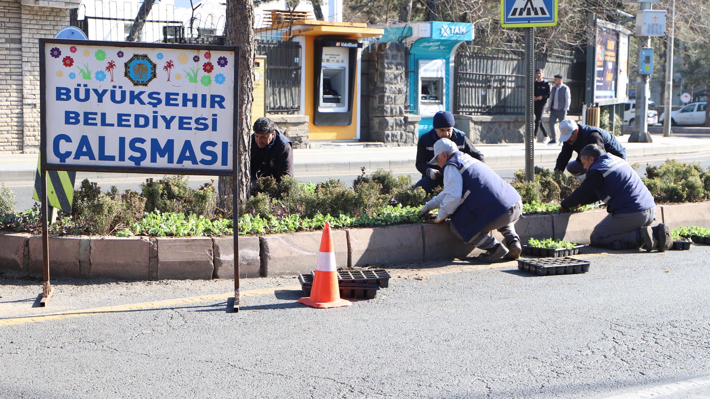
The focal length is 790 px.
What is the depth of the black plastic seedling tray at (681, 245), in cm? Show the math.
Endpoints: (672, 242), (693, 242)
Real span: about 20.9 cm
Apparent span = 693 - 672 = 21 px
Depth = focal length * real span / apparent span = 790 * 20.9 / 21 = 786.2 cm
